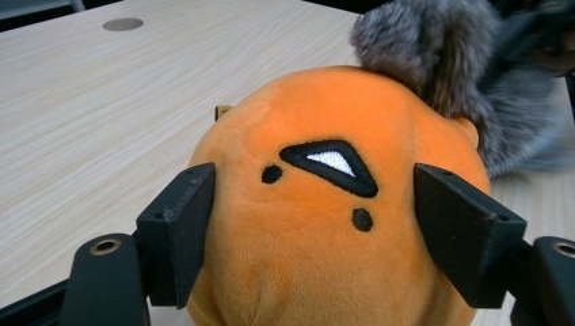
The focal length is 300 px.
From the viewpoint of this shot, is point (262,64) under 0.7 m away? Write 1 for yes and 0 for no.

1

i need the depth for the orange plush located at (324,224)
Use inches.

2.8 in

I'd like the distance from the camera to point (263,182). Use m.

0.079 m

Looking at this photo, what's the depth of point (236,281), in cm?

7.1 cm

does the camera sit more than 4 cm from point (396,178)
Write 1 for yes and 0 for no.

1

